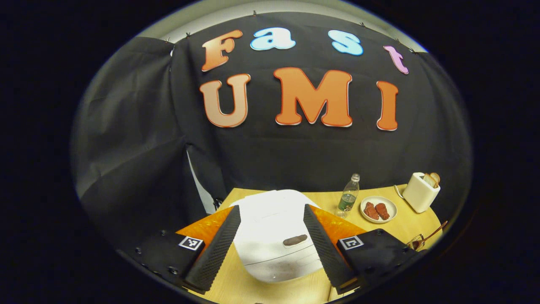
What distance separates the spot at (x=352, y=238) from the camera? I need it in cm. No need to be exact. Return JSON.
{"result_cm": 6}
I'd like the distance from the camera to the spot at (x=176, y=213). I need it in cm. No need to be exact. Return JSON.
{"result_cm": 67}
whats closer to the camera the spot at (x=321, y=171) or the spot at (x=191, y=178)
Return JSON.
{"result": "spot at (x=321, y=171)"}
